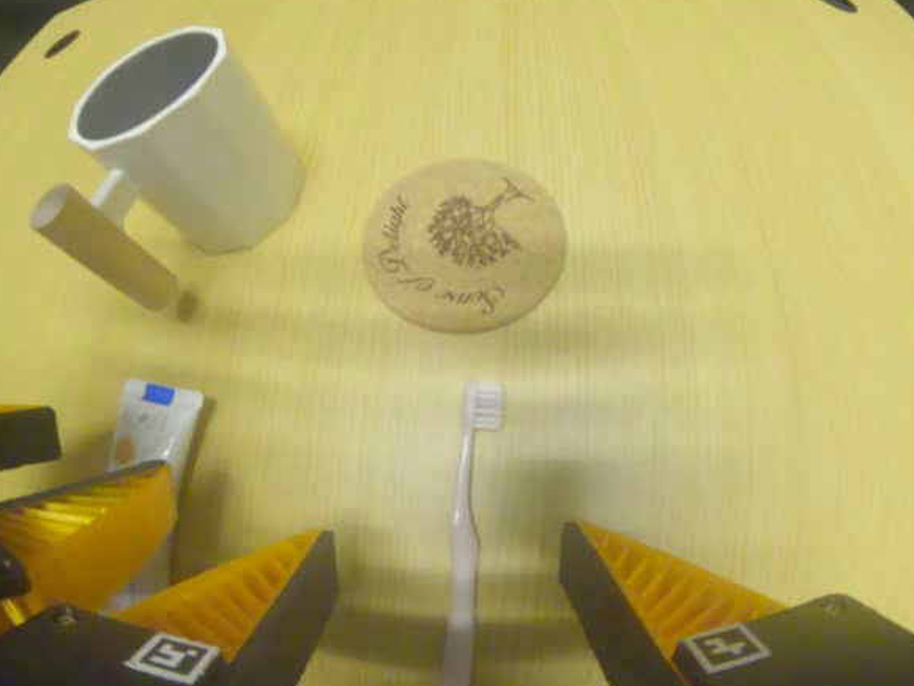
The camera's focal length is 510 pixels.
- the round cork coaster physical width: 3.6 in
- closer one (the toothpaste tube, the cup): the cup
- the toothbrush observed depth: 7.7 in
- distance from camera to the round cork coaster: 8.8 in
